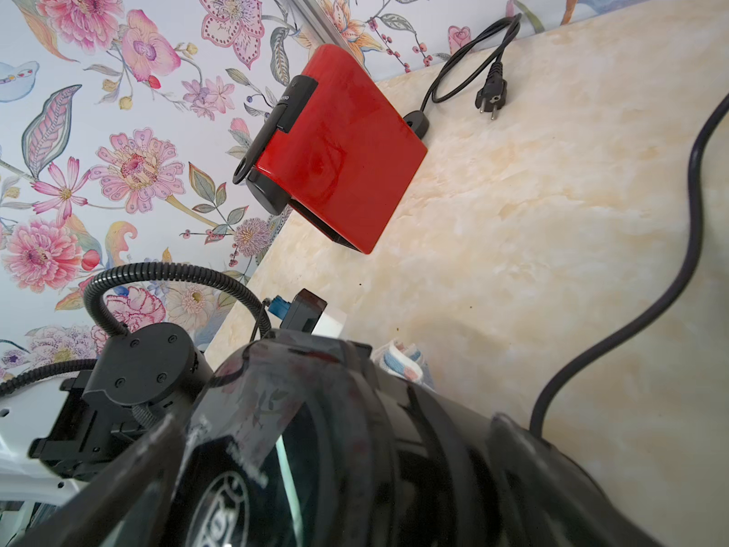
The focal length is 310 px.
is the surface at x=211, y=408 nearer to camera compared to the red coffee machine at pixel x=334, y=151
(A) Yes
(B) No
(A) Yes

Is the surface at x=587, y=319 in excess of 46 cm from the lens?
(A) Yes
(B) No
(B) No

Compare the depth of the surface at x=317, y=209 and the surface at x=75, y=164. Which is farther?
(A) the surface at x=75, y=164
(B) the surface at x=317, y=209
(A) the surface at x=75, y=164

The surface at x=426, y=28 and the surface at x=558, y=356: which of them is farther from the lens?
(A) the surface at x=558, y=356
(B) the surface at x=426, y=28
(B) the surface at x=426, y=28

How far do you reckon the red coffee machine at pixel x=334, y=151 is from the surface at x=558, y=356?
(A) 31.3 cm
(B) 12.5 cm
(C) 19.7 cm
(A) 31.3 cm

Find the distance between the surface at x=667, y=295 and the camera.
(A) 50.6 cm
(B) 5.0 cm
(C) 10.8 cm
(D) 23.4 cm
(D) 23.4 cm

